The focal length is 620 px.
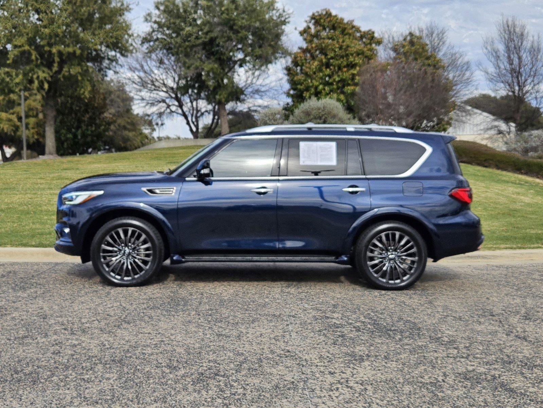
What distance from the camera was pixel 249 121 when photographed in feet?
183

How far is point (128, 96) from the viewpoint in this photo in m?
60.5

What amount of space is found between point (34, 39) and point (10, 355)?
1492 inches

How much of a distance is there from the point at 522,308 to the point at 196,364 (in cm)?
367

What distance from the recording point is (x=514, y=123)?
57.8m

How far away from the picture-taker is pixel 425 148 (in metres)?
7.43

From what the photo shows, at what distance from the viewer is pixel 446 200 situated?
285 inches

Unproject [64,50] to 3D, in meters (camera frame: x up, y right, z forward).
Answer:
(9.25, -12.47, 37.44)

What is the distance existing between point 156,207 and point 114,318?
1681mm

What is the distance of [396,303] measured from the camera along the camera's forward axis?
6672 millimetres

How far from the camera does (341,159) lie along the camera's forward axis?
7391 millimetres

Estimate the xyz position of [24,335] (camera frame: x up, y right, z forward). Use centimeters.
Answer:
(-113, -213, 535)

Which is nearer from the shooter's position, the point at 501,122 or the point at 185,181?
the point at 185,181

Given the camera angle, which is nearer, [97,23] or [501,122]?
[97,23]

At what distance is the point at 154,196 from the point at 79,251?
111cm

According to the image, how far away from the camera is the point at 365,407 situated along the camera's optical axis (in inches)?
150

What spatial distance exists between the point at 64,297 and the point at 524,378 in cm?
473

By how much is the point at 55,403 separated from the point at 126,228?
3574mm

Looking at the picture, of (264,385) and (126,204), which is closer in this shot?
(264,385)

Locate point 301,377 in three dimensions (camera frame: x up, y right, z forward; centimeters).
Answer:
(-121, 21, 434)

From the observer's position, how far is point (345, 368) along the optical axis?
4543 mm

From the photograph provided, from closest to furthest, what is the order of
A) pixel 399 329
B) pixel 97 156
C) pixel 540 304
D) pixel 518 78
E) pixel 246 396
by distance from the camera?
pixel 246 396 → pixel 399 329 → pixel 540 304 → pixel 97 156 → pixel 518 78

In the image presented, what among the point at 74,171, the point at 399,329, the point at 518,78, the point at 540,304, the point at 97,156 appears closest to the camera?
the point at 399,329
